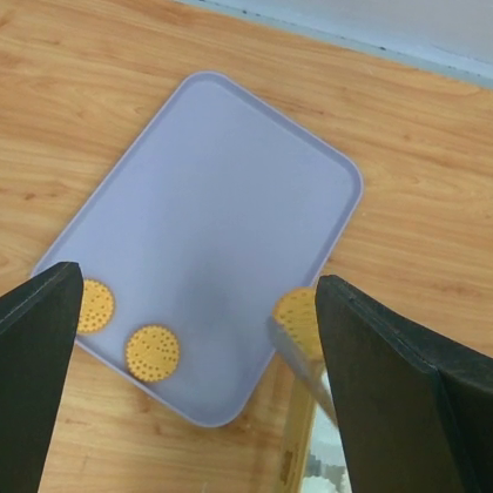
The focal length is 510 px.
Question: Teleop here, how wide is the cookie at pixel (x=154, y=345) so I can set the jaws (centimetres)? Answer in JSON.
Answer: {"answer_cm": 5}

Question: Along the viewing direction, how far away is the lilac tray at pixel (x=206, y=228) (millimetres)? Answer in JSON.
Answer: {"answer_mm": 494}

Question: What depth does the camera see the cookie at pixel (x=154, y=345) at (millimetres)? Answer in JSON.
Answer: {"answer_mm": 444}

